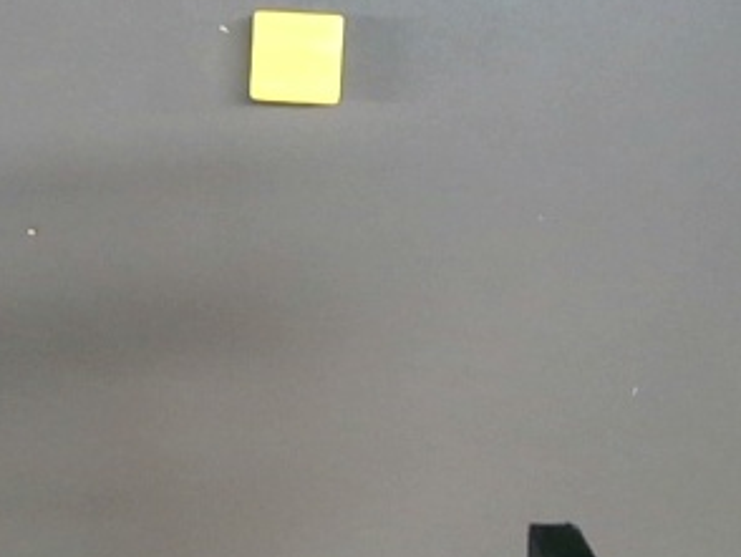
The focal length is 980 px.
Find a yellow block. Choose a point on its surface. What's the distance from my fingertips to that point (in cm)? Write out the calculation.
Where the fingertips would meet: at (242, 545), depth ~ 16.4 cm
Yellow block: at (296, 59), depth ~ 53.8 cm
Ahead = object depth - fingertip depth = 53.8 - 16.4 = 37.4 cm
Right of the fingertips ~ 0.5 cm
Down from the fingertips ~ -13.2 cm
Total distance = sqrt(ahead**2 + right**2 + down**2) = sqrt(37.4**2 + 0.5**2 + (-13.2)**2) = 39.7 cm
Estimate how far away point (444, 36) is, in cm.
58.0
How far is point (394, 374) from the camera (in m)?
0.616
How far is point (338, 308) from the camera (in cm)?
60.9
